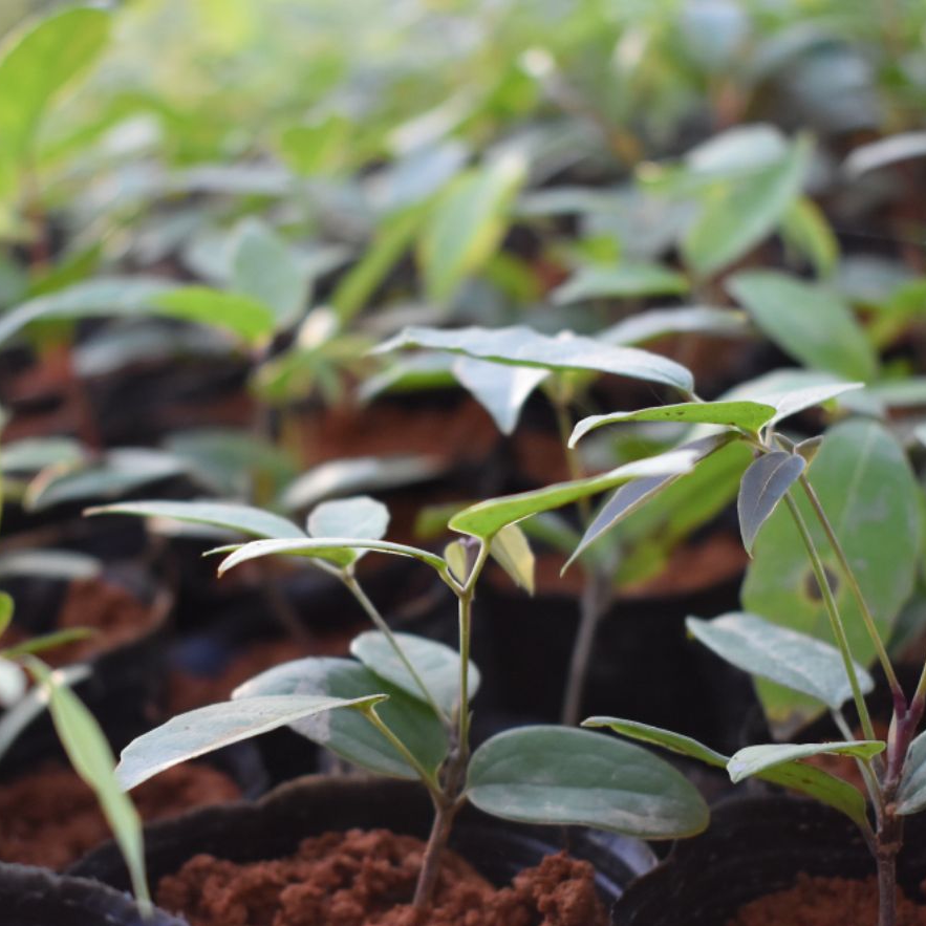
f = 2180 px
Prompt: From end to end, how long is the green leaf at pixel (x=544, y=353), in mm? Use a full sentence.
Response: The true length of the green leaf at pixel (x=544, y=353), not its pixel size, is 60 millimeters.

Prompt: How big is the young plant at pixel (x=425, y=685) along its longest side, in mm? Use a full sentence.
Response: The overall length of the young plant at pixel (x=425, y=685) works out to 125 millimeters.

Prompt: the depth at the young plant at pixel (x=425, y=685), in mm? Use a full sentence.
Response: Looking through the camera, the young plant at pixel (x=425, y=685) is about 427 millimeters away.

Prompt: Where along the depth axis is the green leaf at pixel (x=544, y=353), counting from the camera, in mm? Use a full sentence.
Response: The distance between the lens and the green leaf at pixel (x=544, y=353) is 408 millimeters.

